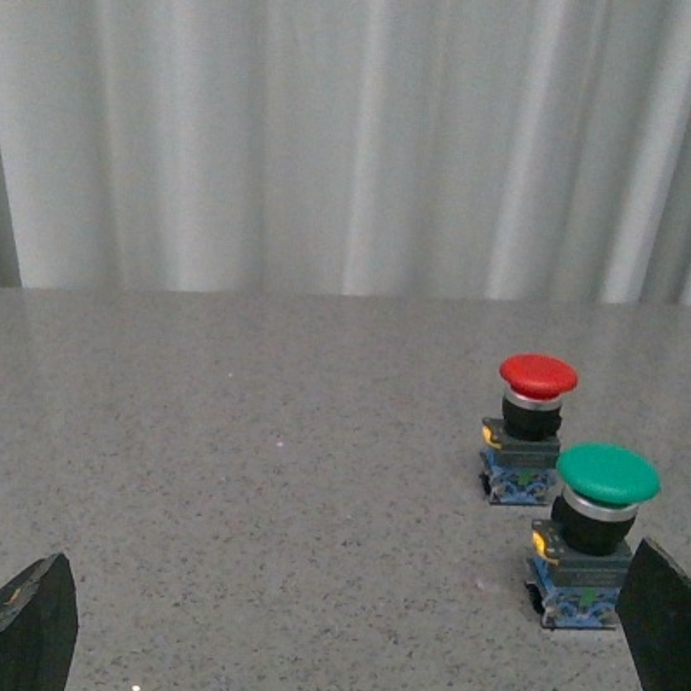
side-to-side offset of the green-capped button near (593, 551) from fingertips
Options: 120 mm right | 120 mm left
120 mm right
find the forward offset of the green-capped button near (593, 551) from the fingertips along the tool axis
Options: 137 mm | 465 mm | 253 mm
137 mm
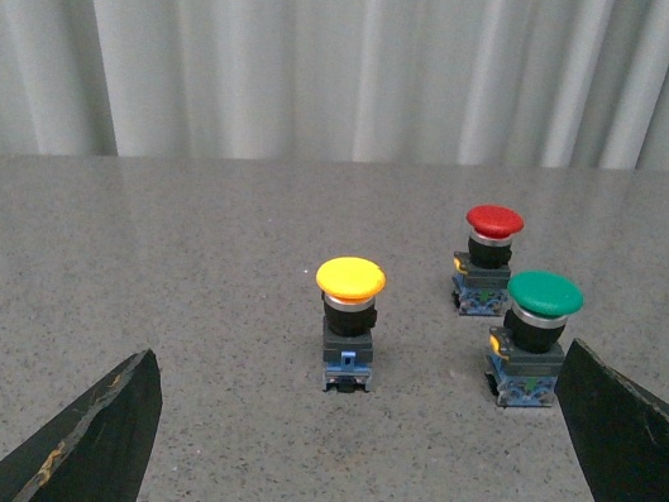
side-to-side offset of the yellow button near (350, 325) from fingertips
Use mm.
17 mm right.
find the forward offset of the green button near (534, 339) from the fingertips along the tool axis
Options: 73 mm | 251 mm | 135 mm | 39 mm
135 mm
